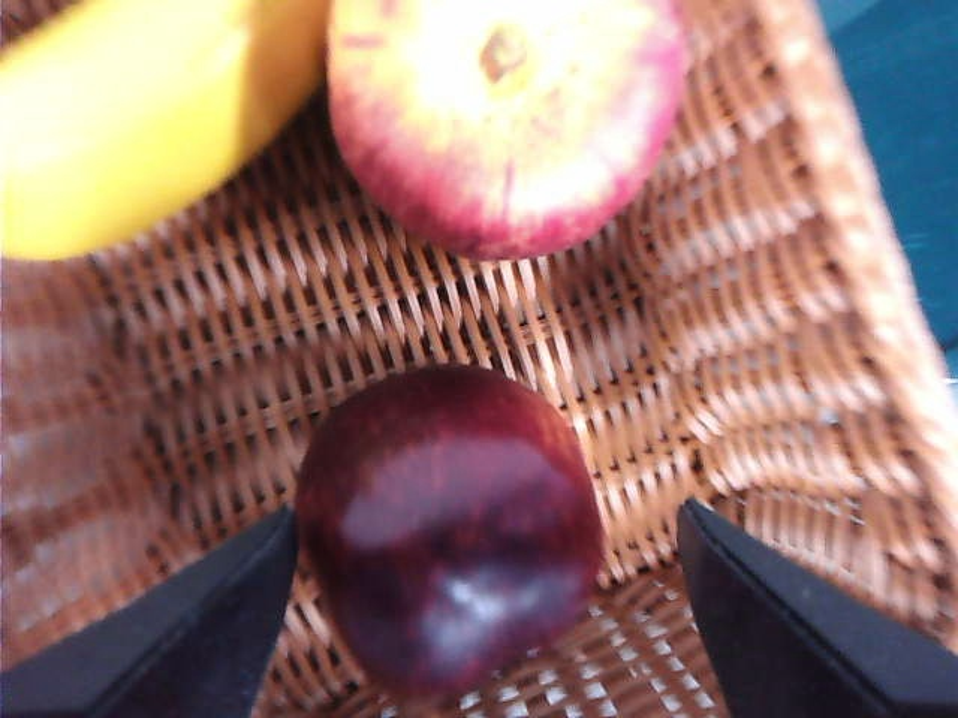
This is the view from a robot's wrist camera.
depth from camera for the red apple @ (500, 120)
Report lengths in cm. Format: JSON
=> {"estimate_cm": 11.8}
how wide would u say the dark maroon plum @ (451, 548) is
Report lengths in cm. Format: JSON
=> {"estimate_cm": 5.6}
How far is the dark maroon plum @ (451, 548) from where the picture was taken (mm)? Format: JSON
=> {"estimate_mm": 117}
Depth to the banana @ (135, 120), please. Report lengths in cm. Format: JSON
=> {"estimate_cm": 12.4}
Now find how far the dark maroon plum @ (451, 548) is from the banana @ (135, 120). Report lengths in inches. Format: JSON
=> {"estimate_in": 3.8}
